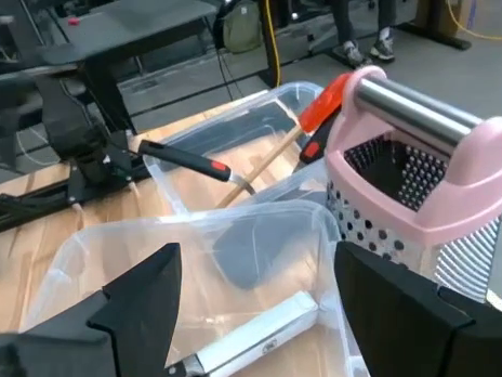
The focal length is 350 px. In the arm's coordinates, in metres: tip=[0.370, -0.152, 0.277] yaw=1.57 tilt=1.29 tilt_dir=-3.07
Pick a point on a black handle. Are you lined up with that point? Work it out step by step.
Black handle: pixel (208, 167)
Going straight down, the gripper lands: below the picture
Offset right in the picture ~ -0.075 m
Offset up in the picture ~ 0.306 m
Picture right, in the arm's axes = (cos(yaw), sin(yaw)) = (cos(1.57), sin(1.57)) = (0.001, 1.000)
Picture up, in the arm's axes = (-sin(yaw), cos(yaw)) = (-1.000, 0.001)
Move = offset right * picture right + offset up * picture up = -0.075 * (0.001, 1.000) + 0.306 * (-1.000, 0.001) = (-0.306, -0.075) m
New position = tip + move = (0.370, -0.152) + (-0.306, -0.075) = (0.064, -0.227) m
Distance to move = sqrt((-0.306)**2 + (-0.075)**2) = 0.315 m
Lined up (within 0.02 m)? 0.315 >= 0.02, so no
